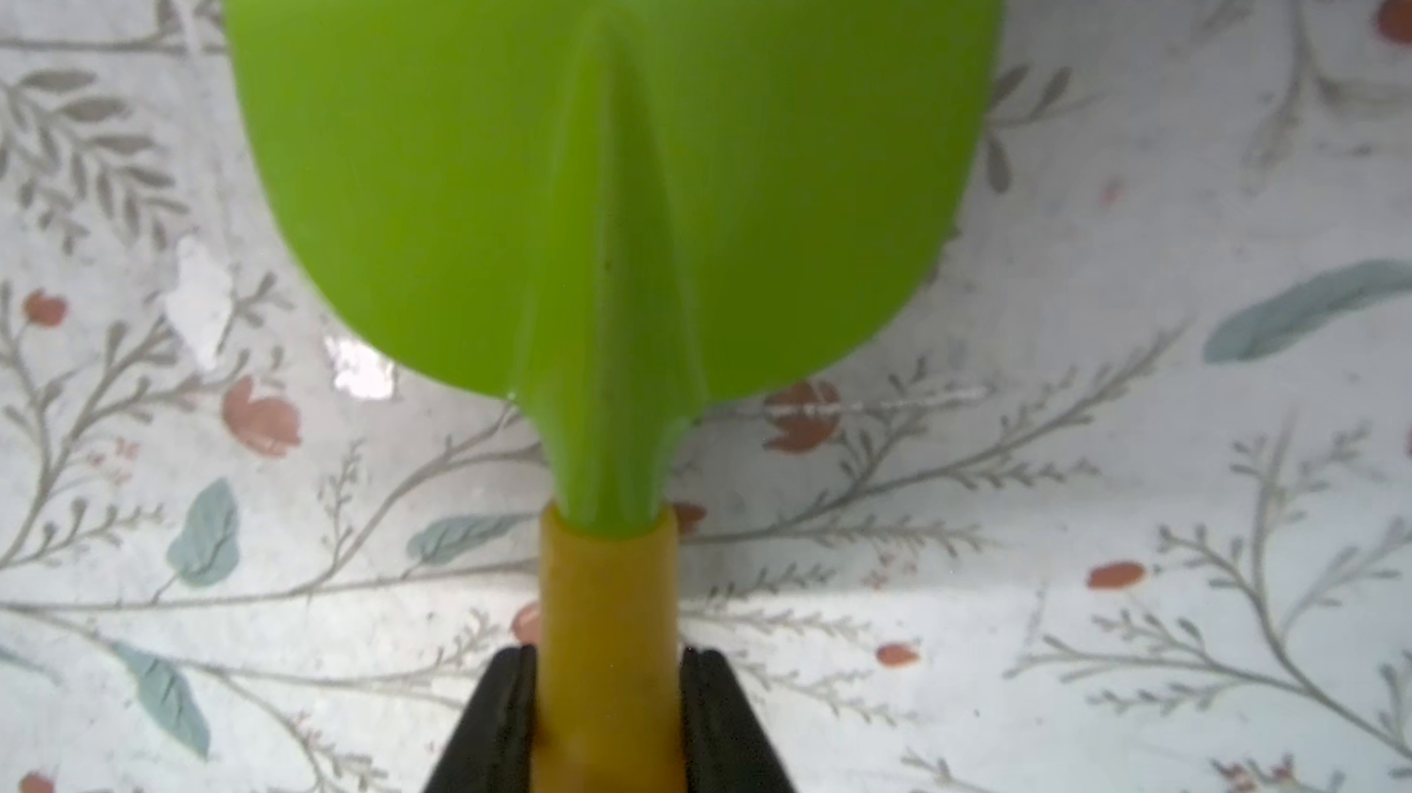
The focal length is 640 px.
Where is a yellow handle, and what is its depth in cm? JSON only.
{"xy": [609, 787], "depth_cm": 6.9}
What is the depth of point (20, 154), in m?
0.08
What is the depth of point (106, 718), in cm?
12.6
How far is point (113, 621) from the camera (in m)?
0.12
